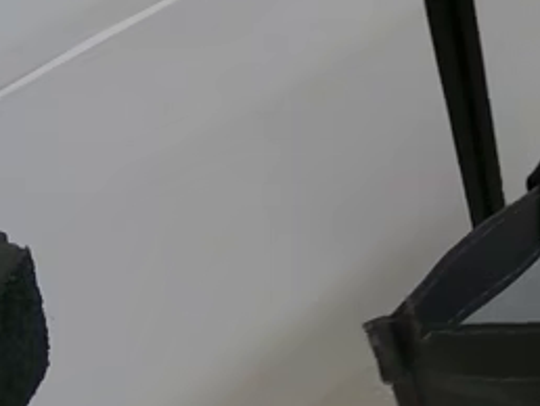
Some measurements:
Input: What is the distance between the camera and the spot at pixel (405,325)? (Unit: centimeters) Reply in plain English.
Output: The distance from the camera to the spot at pixel (405,325) is 26 cm.
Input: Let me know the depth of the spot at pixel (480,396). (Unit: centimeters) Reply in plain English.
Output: The depth of the spot at pixel (480,396) is 27 cm.
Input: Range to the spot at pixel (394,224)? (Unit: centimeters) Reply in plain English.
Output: The range from the camera to the spot at pixel (394,224) is 67 cm.
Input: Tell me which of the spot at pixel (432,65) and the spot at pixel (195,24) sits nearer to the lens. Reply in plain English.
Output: Depth-wise, of the spot at pixel (432,65) and the spot at pixel (195,24), the nearer is the spot at pixel (195,24).
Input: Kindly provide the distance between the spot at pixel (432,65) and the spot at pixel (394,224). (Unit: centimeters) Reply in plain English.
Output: Straight-line distance, the spot at pixel (432,65) to the spot at pixel (394,224): 14 cm.
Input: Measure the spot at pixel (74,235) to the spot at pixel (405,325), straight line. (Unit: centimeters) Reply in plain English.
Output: Taking depth into account, the spot at pixel (74,235) and the spot at pixel (405,325) are 31 cm apart.
